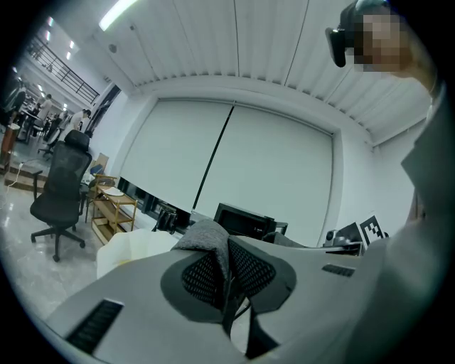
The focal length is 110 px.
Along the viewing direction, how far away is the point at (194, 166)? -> about 140 cm
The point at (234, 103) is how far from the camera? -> about 150 cm
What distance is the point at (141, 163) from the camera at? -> about 152 cm
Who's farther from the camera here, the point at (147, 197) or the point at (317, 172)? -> the point at (147, 197)
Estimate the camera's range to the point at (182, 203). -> about 133 cm
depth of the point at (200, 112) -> about 156 cm
